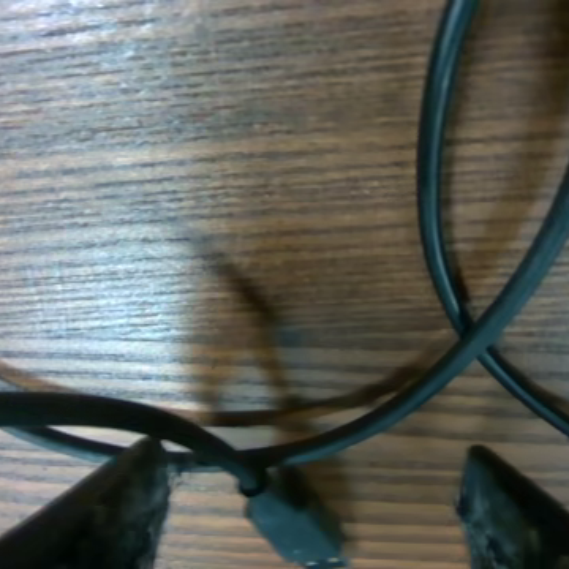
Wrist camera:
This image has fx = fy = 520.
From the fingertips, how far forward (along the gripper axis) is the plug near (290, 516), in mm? 7 millimetres
